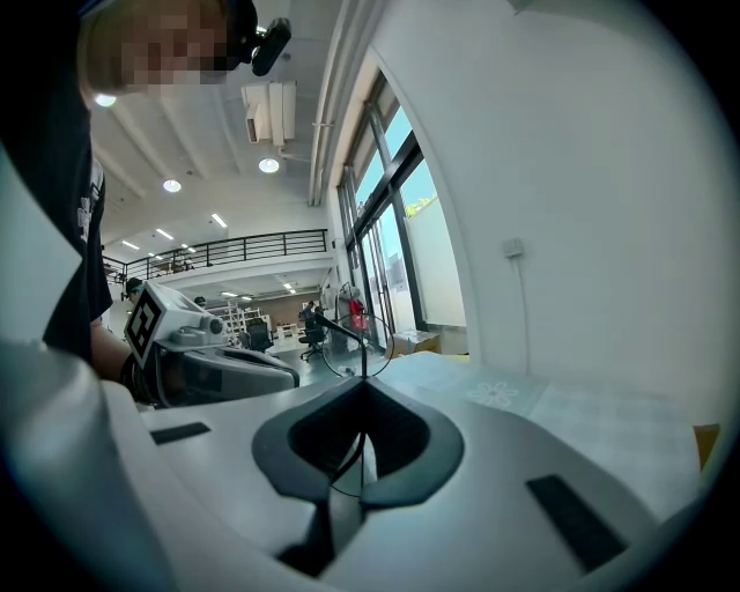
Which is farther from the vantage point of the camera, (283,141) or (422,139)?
(283,141)

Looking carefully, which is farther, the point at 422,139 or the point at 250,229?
the point at 250,229

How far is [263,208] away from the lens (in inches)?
176.47

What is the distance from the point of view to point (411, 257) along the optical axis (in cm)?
206.0

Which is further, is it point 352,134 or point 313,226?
point 313,226

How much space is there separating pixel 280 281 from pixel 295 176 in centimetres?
343.2

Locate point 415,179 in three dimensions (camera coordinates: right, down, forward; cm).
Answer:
(53.2, -127.5, 174.6)

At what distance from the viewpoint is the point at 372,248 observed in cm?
299.7

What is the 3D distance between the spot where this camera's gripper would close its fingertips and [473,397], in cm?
57.6

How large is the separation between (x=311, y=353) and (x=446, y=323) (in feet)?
10.566

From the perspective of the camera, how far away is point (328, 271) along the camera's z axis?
5315 millimetres

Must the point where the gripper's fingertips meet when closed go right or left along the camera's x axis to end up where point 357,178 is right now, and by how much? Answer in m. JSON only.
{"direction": "left", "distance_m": 0.245}

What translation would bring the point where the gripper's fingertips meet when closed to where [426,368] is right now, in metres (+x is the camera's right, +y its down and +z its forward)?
(0.287, 0.323, 0.684)

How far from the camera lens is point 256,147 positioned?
3.250 meters

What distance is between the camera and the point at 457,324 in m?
1.567

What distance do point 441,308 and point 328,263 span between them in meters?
3.973

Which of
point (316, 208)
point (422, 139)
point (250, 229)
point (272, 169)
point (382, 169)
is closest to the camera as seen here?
point (422, 139)

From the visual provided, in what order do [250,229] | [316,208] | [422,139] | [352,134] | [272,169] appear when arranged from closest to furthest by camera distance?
[422,139], [352,134], [272,169], [250,229], [316,208]

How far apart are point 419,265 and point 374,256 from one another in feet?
3.778

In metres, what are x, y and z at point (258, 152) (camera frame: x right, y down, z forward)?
(-2.967, -3.758, 3.448)

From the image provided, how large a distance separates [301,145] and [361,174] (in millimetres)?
2048

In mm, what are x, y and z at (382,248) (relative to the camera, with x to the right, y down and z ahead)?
(213, -705, 2745)

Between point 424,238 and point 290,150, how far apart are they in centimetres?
440.7

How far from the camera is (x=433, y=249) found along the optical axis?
172.8 centimetres

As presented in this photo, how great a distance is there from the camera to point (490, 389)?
475 mm

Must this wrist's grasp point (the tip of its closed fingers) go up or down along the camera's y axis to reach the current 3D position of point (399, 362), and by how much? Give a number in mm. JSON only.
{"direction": "down", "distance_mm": 351}

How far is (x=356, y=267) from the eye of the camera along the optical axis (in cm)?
405.9
